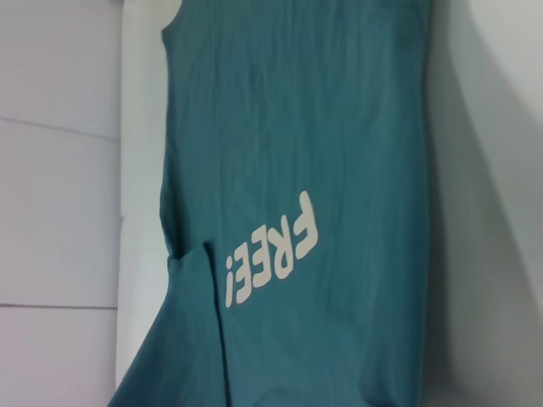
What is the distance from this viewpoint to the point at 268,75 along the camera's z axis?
0.481 metres

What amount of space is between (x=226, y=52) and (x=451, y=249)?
40.5 centimetres

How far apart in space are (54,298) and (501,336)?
0.925 m

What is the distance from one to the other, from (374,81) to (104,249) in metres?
0.869

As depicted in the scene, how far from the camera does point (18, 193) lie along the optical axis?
3.365 ft

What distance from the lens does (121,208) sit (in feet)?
3.587

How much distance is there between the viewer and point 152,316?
78.6cm

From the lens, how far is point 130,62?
1.166 metres

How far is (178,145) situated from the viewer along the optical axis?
723 mm

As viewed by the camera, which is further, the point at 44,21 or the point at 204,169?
the point at 44,21

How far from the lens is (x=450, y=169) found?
0.273 metres

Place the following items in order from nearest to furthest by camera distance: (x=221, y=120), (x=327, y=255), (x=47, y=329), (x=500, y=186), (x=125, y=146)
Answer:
(x=500, y=186)
(x=327, y=255)
(x=221, y=120)
(x=47, y=329)
(x=125, y=146)

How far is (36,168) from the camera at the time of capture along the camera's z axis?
1063mm

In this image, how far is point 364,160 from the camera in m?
0.326

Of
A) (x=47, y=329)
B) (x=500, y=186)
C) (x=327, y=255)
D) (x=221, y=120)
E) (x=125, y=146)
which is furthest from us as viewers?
(x=125, y=146)

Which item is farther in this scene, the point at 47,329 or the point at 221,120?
the point at 47,329

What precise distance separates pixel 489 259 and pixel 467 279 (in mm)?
17

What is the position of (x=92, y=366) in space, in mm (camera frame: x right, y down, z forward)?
(-345, 304, 977)

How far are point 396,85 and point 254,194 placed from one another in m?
0.201

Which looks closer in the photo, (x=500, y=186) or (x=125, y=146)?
(x=500, y=186)

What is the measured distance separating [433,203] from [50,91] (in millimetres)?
1071

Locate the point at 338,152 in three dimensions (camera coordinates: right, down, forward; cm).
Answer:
(4.4, -3.7, 35.8)

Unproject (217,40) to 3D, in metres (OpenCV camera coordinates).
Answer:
(-0.070, -0.198, 0.619)
